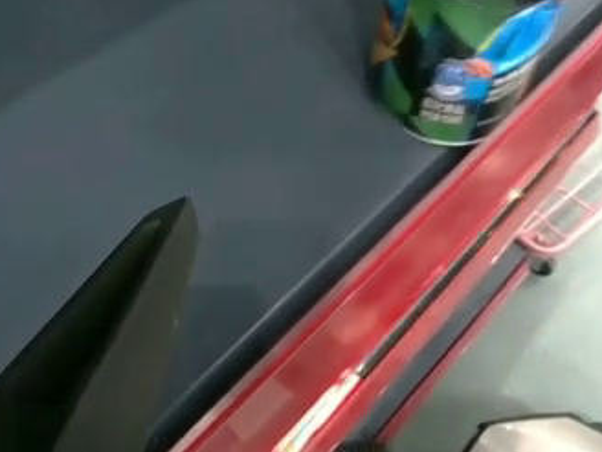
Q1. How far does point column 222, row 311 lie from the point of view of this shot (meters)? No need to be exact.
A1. 0.22

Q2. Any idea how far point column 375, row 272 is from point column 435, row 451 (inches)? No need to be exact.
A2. 37

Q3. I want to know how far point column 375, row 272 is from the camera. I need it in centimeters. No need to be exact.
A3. 23

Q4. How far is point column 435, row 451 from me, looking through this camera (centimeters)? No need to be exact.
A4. 107

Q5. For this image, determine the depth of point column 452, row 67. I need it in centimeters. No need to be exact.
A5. 21

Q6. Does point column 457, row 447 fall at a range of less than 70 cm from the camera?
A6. No.

